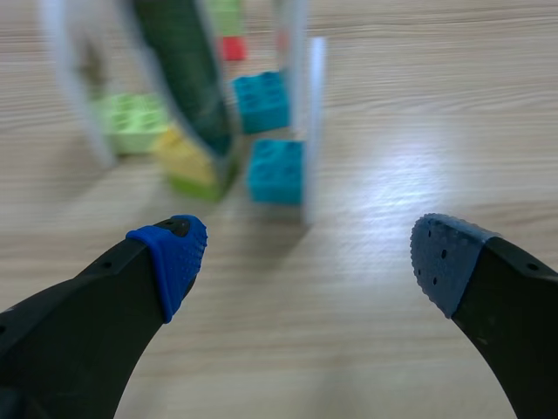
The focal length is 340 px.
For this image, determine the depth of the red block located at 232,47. 25.7 centimeters
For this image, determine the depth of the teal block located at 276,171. 19.5 centimeters
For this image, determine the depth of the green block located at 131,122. 21.0 centimeters
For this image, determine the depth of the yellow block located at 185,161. 18.7 centimeters
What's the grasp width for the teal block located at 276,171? 3.1 centimeters
